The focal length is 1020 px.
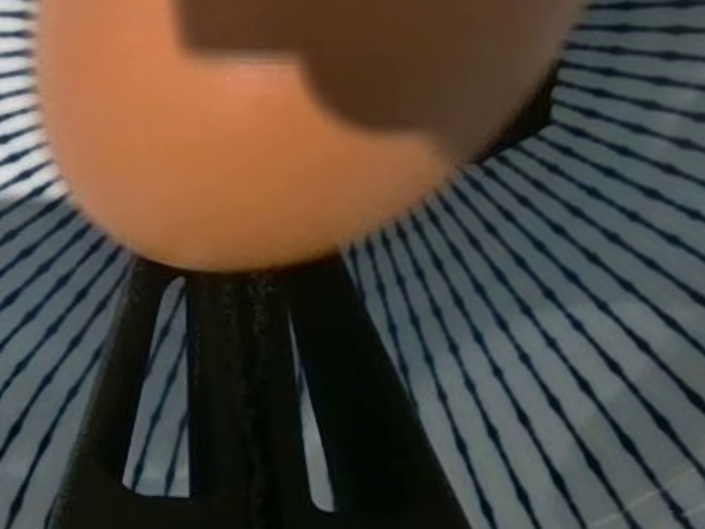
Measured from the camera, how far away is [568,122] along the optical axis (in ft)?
0.45

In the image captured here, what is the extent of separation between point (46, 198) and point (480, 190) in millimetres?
56

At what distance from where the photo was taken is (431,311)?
144 mm

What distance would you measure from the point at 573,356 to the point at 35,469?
2.99 inches

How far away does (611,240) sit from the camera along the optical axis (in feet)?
0.47

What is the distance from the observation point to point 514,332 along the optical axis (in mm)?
148

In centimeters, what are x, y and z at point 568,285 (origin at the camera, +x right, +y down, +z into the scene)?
(2.8, 0.3, 14.6)

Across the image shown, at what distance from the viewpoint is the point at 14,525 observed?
0.447 ft

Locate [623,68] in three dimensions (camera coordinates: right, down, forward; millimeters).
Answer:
(32, -24, 133)

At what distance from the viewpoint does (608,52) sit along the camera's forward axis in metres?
0.13

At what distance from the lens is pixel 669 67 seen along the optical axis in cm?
13.4

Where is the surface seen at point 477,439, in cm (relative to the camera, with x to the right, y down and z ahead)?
(1.6, 2.4, 15.0)

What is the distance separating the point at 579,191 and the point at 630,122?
1.1cm

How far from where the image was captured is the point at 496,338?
0.15 metres

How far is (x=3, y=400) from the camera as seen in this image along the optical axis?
0.14 meters
